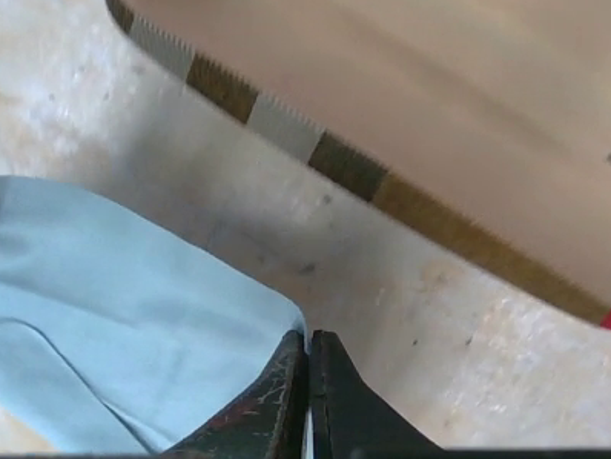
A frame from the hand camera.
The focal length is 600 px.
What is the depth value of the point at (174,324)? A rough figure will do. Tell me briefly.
The z-distance from the camera to the point at (174,324) is 18cm.
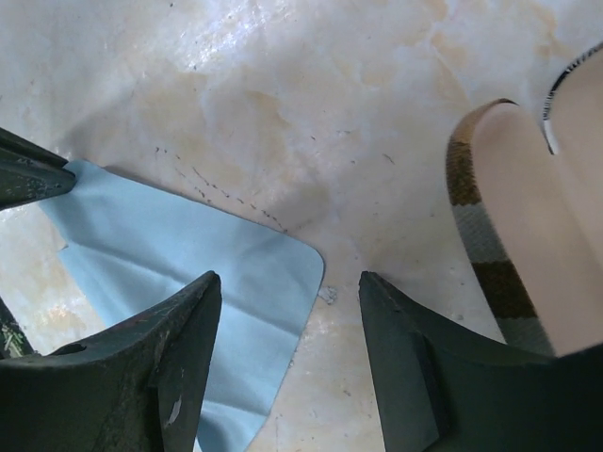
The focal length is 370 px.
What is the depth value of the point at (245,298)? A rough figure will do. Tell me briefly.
The z-distance from the camera to the point at (245,298) is 17cm.
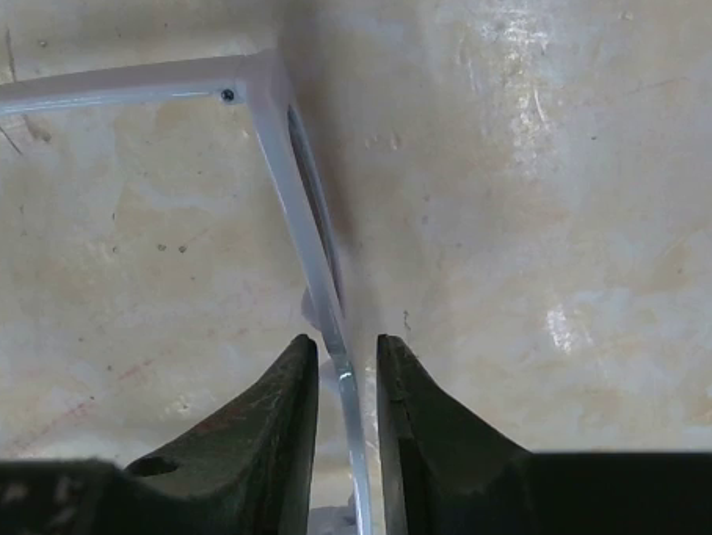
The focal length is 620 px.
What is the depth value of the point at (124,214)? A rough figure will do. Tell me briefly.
The z-distance from the camera to the point at (124,214) is 16cm.
